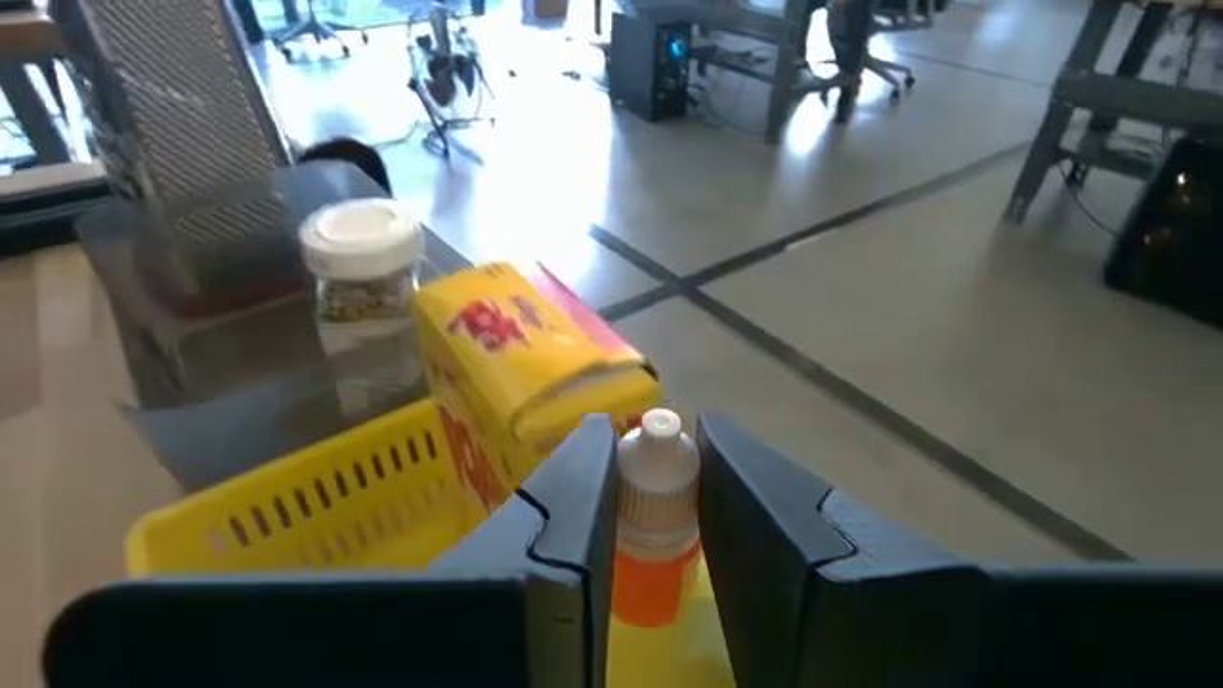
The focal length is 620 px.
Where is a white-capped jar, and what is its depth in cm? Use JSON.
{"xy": [364, 236], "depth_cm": 23.4}
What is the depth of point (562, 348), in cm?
15.2
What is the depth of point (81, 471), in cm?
28.4
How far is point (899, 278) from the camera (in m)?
2.094
